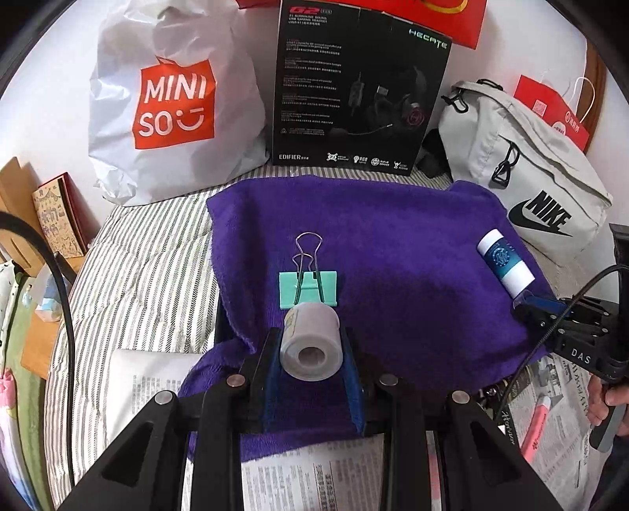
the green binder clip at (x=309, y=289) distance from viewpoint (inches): 6.7
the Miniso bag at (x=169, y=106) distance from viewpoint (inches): 5.8
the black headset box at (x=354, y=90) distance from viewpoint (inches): 8.8
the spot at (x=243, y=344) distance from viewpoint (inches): 5.2
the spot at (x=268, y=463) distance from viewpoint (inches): 4.4
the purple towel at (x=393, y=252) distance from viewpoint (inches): 8.6
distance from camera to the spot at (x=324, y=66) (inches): 7.7
